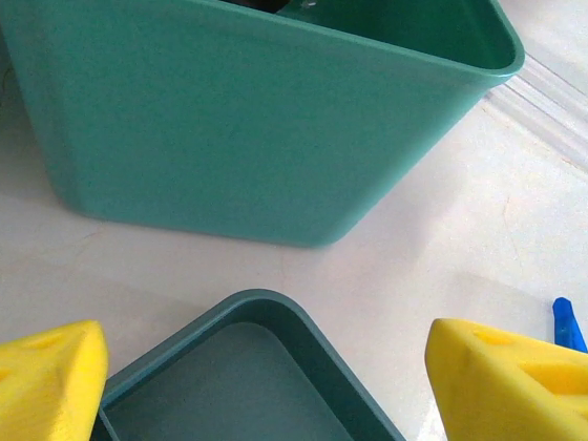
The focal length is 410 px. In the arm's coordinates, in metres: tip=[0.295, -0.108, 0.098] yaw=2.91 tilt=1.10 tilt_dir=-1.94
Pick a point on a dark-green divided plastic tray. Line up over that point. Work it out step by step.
Dark-green divided plastic tray: pixel (251, 373)
Where the gripper would land: (213, 401)
Gap right in the picture ≈ 0.016 m
Gap up in the picture ≈ 0.011 m
Picture right, in the arm's axes = (cos(yaw), sin(yaw)) = (cos(2.91), sin(2.91)) = (-0.973, 0.230)
Picture up, in the arm's axes = (-sin(yaw), cos(yaw)) = (-0.230, -0.973)
Move = gap right × picture right + gap up × picture up = 0.016 × (-0.973, 0.230) + 0.011 × (-0.230, -0.973) = (-0.018, -0.007) m
Goal = tip + move = (0.295, -0.108) + (-0.018, -0.007) = (0.277, -0.115) m
Distance to move = √((-0.018)² + (-0.007)²) = 0.019 m
Lined up before the move (within 0.02 m)? 0.019 < 0.02, so yes
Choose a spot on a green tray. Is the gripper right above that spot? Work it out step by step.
Green tray: pixel (188, 112)
Where the gripper would land: (213, 401)
Gap right in the picture ≈ -0.024 m
Gap up in the picture ≈ 0.065 m
Picture right, in the arm's axes = (cos(yaw), sin(yaw)) = (cos(2.91), sin(2.91)) = (-0.973, 0.230)
Picture up, in the arm's axes = (-sin(yaw), cos(yaw)) = (-0.230, -0.973)
Move = gap right × picture right + gap up × picture up = -0.024 × (-0.973, 0.230) + 0.065 × (-0.230, -0.973) = (0.008, -0.069) m
Goal = tip + move = (0.295, -0.108) + (0.008, -0.069) = (0.303, -0.177) m
Distance to move = √(0.008² + (-0.069)²) = 0.069 m
Lined up (within 0.02 m)? 0.069 ≥ 0.02, so no
